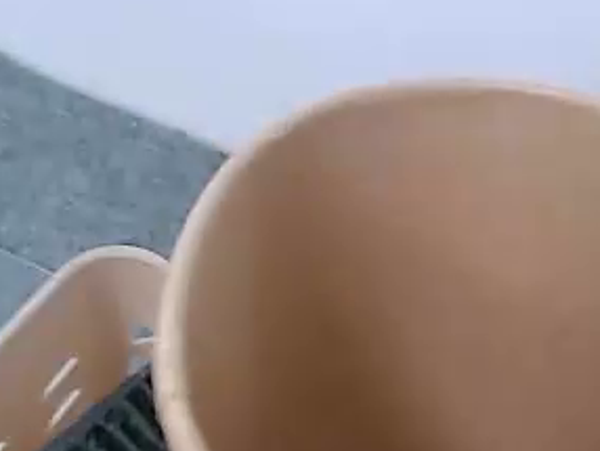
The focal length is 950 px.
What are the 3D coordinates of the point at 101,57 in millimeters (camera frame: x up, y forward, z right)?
(82, 464, -96)

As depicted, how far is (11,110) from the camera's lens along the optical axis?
453 millimetres

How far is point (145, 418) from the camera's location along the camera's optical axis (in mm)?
104

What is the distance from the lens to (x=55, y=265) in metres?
0.408

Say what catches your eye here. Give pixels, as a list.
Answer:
- raised cup [481,334]

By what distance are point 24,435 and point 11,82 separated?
26.4 cm

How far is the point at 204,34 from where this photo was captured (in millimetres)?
425

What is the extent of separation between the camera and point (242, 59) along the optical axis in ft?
1.407

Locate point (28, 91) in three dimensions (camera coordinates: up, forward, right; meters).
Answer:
(0.064, 0.459, -0.130)

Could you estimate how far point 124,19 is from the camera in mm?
438

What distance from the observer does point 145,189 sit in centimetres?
43.6

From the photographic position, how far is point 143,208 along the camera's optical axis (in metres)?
0.430

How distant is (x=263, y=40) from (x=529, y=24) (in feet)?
0.392
